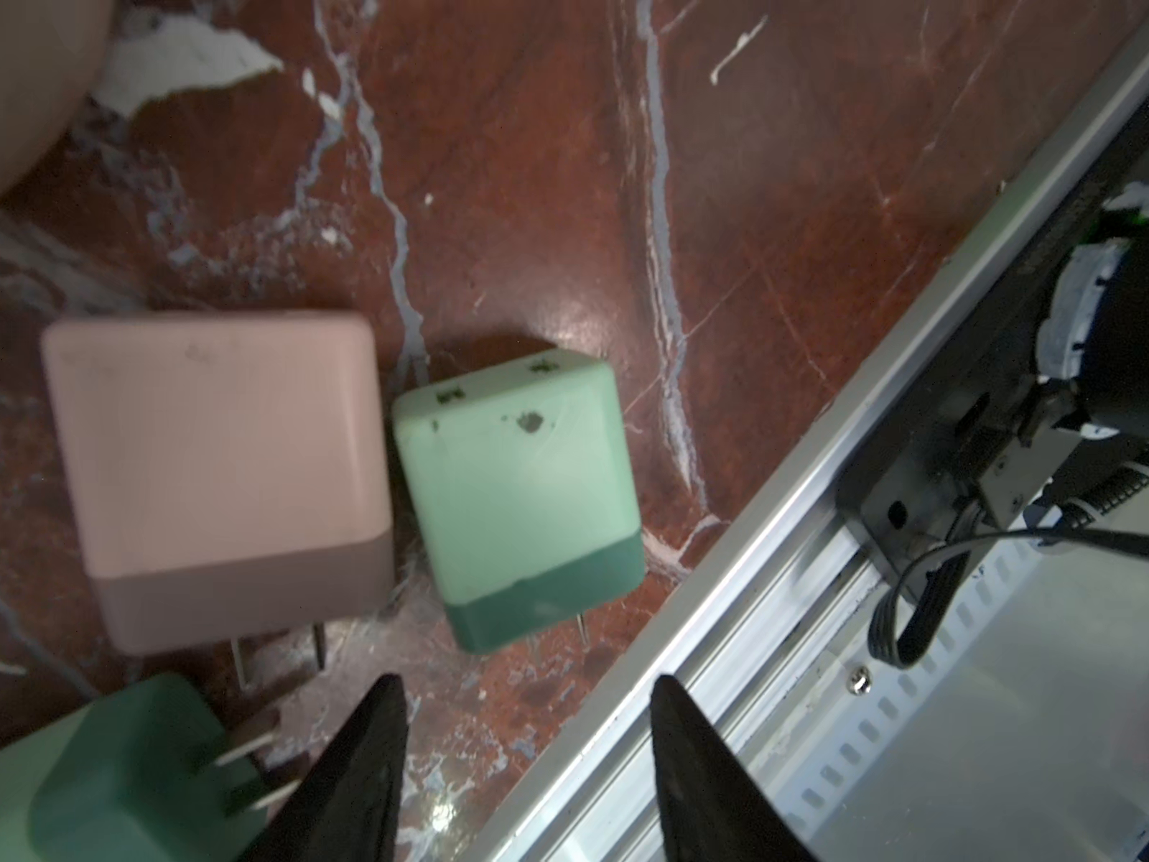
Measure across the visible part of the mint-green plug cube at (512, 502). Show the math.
Actual size ≈ 3.9 cm
Opposite edges: (421, 529), (629, 469)
Size in pixels = √((629 - 421)² + (529 - 469)²) = 216 px
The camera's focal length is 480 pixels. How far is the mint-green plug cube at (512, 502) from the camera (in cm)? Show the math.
Depth = focal length · actual size / size in pixels = 480 · 3.9 / 216 = 8.7 cm
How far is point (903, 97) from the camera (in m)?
0.119
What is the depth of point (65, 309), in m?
0.078
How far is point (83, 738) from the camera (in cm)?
8.4
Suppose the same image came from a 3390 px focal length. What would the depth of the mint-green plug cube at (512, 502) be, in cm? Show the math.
Depth = focal length · actual size / size in pixels = 3390 · 3.9 / 216 = 61.2 cm
